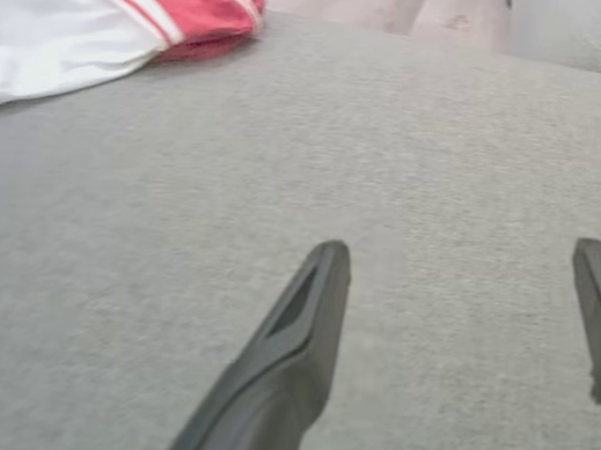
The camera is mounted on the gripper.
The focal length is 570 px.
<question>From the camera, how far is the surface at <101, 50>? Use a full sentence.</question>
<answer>From where the picture was taken, the surface at <101, 50> is about 36.0 centimetres away.</answer>
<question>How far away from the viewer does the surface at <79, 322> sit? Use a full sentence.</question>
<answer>The camera sees the surface at <79, 322> at a depth of 21.9 centimetres.</answer>
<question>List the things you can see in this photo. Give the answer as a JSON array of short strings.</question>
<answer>["grey surface", "red and white fabric", "left gripper finger", "right gripper finger", "pale floor", "pale grey object at the top right"]</answer>
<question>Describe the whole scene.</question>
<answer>The view looks past two dark grey gripper fingers onto a flat grey surface that is mostly bare. A piece of red and white fabric lies at the far left of the surface. Beyond the far edge there is a pale floor and part of a pale grey object.</answer>
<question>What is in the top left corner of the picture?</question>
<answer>It is a piece of white and red fabric with stripes, possibly a garment.</answer>
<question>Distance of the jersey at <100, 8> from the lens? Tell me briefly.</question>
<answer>The jersey at <100, 8> sits 36.7 centimetres from the camera.</answer>
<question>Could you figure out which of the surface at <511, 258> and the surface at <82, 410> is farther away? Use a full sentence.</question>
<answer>Of the pair the surface at <511, 258> and the surface at <82, 410>, the one farther out is the surface at <511, 258>.</answer>
